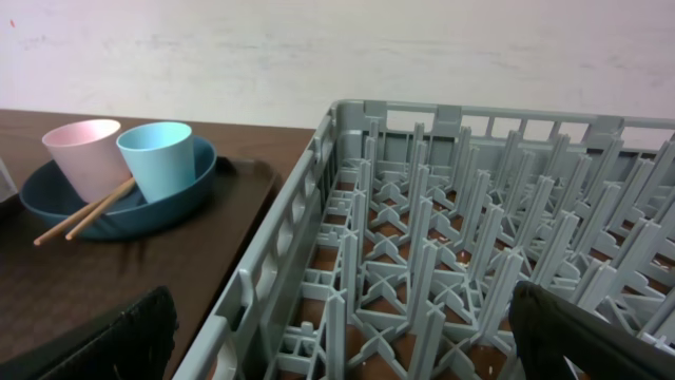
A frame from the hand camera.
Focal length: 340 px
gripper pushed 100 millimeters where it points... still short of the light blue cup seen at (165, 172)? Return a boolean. True
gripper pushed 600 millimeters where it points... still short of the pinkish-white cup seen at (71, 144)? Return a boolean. False
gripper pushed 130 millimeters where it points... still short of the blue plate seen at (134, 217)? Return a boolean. True
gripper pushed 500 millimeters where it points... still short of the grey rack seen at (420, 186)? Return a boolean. False
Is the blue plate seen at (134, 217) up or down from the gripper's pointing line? For pointing at the blue plate seen at (134, 217), the required vertical shift in the gripper frame is down.
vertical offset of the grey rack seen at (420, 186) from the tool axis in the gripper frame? For the arm to point straight at the grey rack seen at (420, 186), its up/down shift in the gripper frame is 67 millimeters down.
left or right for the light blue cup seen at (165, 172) Horizontally, the light blue cup seen at (165, 172) is offset from the gripper to the left.
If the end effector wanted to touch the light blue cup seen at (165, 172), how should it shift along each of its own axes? Using the gripper's own axes, the move from the fingertips to the light blue cup seen at (165, 172) is 181 millimeters to the left, 63 millimeters down and 263 millimeters forward.
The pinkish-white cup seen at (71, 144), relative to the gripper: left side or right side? Relative to the gripper, the pinkish-white cup seen at (71, 144) is on the left.
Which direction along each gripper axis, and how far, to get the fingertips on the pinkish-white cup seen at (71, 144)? Using the gripper's own axes, the move from the fingertips to the pinkish-white cup seen at (71, 144) is 301 millimeters to the left, 43 millimeters down and 297 millimeters forward.
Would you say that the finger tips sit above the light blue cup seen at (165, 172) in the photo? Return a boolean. False.
